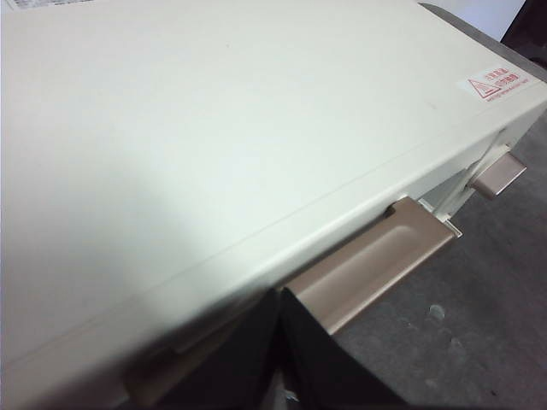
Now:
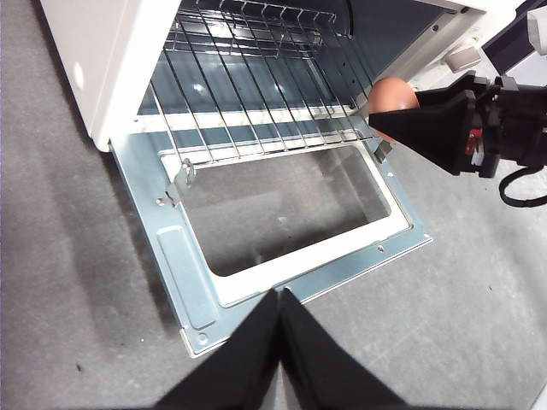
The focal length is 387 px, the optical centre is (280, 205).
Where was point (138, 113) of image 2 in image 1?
out of view
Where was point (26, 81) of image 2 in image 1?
out of view
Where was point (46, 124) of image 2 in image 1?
out of view
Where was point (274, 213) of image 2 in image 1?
out of view
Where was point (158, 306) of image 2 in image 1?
out of view
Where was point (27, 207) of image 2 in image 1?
out of view
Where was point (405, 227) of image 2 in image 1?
out of view
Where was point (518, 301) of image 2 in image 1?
out of view
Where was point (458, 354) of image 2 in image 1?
out of view
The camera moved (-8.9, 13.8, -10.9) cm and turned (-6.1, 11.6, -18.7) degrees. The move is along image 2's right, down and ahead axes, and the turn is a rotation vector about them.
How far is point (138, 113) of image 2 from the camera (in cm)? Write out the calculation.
In image 1: out of view, so can't triangulate
Estimated depth ~ 26.8 cm
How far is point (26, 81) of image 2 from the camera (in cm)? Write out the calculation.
In image 1: out of view, so can't triangulate
Estimated depth ~ 30.6 cm
